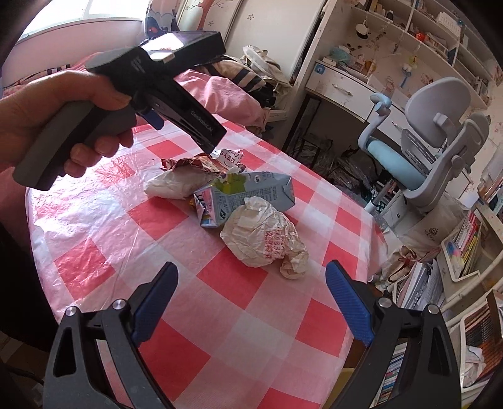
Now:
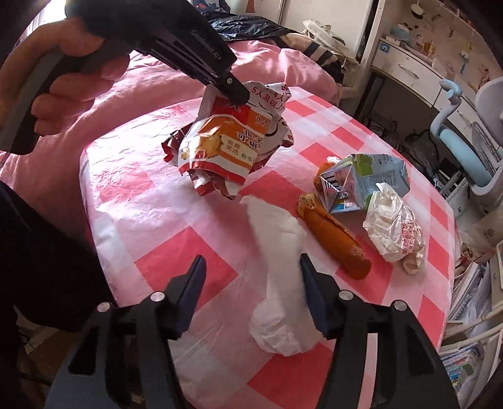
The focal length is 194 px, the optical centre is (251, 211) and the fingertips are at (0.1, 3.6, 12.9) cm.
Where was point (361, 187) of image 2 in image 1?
[223, 205]
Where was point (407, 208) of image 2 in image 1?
[281, 217]
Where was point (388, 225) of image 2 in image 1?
[247, 233]
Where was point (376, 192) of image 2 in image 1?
[242, 205]
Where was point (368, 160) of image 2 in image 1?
[241, 179]
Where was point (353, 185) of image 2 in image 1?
[211, 203]
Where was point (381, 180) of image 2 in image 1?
[255, 195]
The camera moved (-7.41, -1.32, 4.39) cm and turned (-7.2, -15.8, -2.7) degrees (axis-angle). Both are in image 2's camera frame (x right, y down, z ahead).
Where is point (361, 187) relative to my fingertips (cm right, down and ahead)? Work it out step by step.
In image 1: (223, 205)
Lens distortion: too large to triangulate
Depth by eye ~ 14.6 cm
Right of the camera ~ 9.4 cm
Down from the camera ~ -2.0 cm
From the fingertips = (right, down, depth) - fingertips = (9.4, -2.0, 14.6) - (0.1, 3.6, 12.9) = (9.3, -5.6, 1.7) cm
Between the fingers? no
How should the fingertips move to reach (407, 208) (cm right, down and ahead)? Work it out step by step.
In image 1: (281, 217)
Lens distortion: too large to triangulate
Depth by eye ~ 15.8 cm
Right of the camera ~ 16.8 cm
Down from the camera ~ -0.4 cm
From the fingertips = (right, down, depth) - fingertips = (16.8, -0.4, 15.8) - (0.1, 3.6, 12.9) = (16.7, -4.0, 2.9) cm
Between the fingers? no
